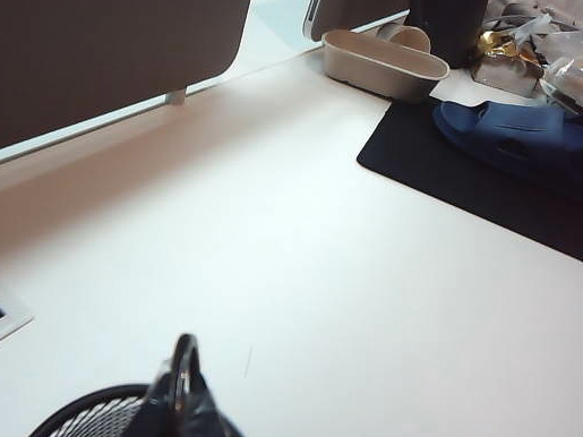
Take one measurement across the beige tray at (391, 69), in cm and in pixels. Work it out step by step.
Real span ≈ 16.6 cm
Opposite edges: (323, 49), (436, 84)
Apparent span = √((436 − 323)² + (84 − 49)²) = 118 px
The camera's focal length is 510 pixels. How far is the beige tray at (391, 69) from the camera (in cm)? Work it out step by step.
Distance = focal length × real span ÷ apparent span = 510 × 16.6 ÷ 118 = 71.7 cm
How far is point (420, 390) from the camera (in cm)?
34.9
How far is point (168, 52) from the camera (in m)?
0.537
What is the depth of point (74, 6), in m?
0.411
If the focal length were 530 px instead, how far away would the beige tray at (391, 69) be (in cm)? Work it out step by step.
Distance = focal length × real span ÷ apparent span = 530 × 16.6 ÷ 118 = 74.6 cm
